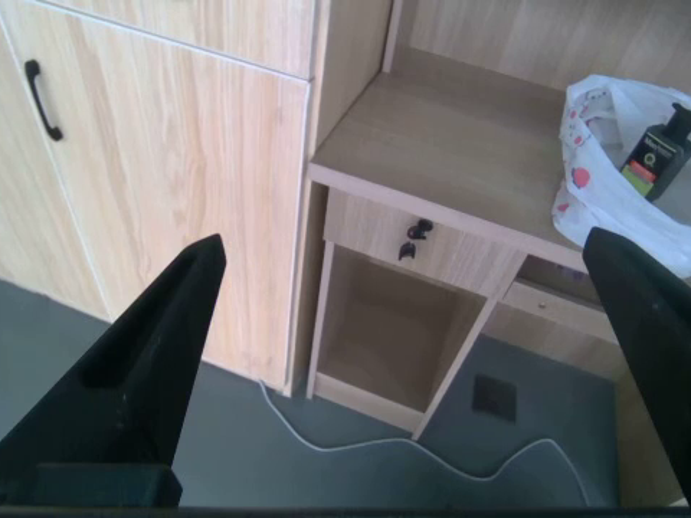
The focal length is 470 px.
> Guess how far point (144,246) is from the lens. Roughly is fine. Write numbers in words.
seven hundred seventy-two millimetres
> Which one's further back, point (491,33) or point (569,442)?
point (569,442)
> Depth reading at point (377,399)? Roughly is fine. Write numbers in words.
nine hundred twenty-seven millimetres
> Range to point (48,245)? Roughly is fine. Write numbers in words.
eight hundred seventy-two millimetres
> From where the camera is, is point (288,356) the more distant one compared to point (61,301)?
no
